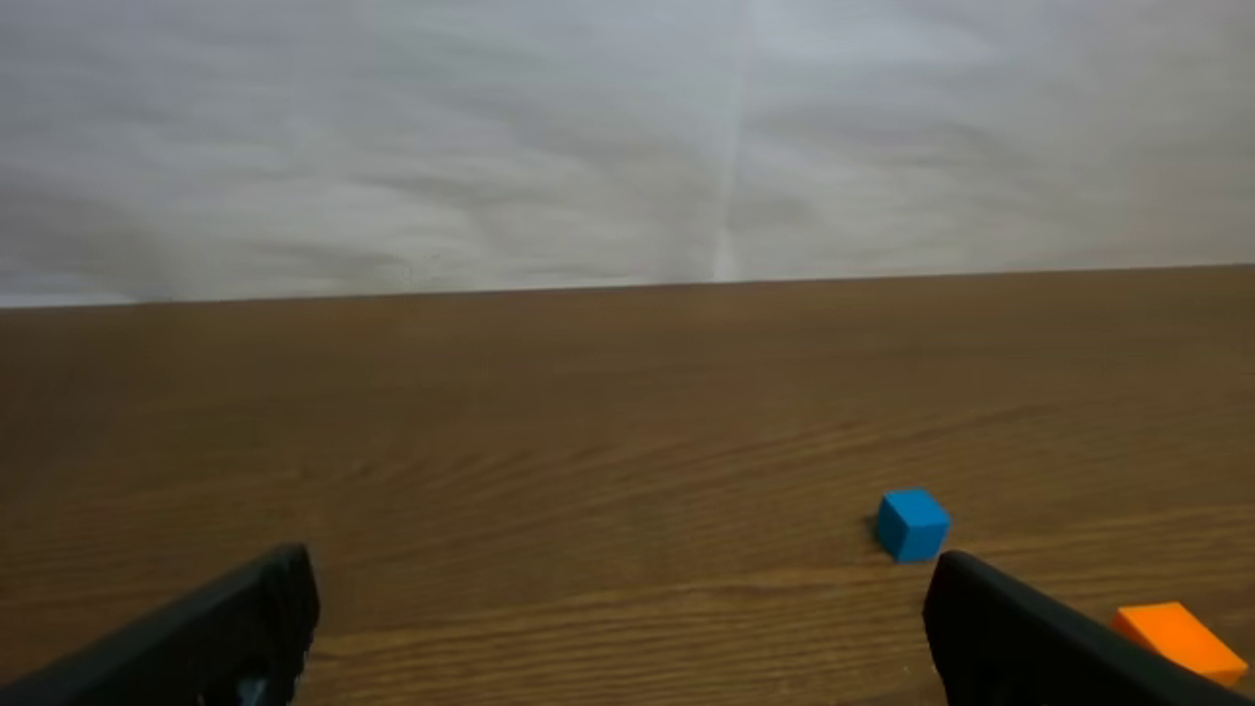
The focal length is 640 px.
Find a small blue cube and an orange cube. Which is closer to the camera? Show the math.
Small blue cube: pixel (912, 520), depth: about 33.7 cm
Orange cube: pixel (1161, 626), depth: about 23.2 cm
Comparison: 23.2 < 33.7
Closer to the camera: orange cube
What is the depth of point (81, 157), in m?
0.510
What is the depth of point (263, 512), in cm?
35.5
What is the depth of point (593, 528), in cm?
35.8
